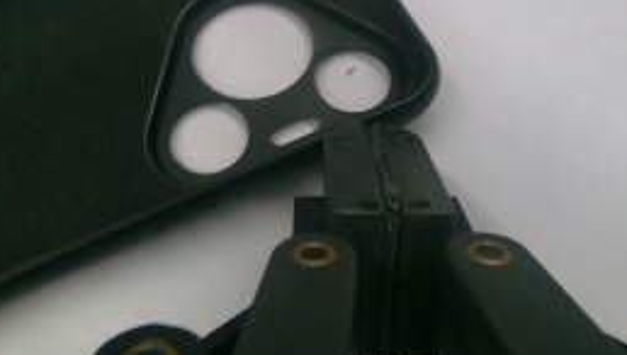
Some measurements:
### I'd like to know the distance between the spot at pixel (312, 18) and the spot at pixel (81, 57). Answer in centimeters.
Roughly 5.3 cm in a straight line.

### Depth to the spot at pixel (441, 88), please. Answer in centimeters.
Somewhere near 12.4 cm.

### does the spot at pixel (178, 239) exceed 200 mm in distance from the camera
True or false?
false

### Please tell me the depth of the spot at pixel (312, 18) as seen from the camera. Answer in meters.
0.124 m, roughly.

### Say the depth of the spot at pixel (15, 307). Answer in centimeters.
Approximately 10.3 cm.

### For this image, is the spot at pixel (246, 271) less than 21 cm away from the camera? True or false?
true

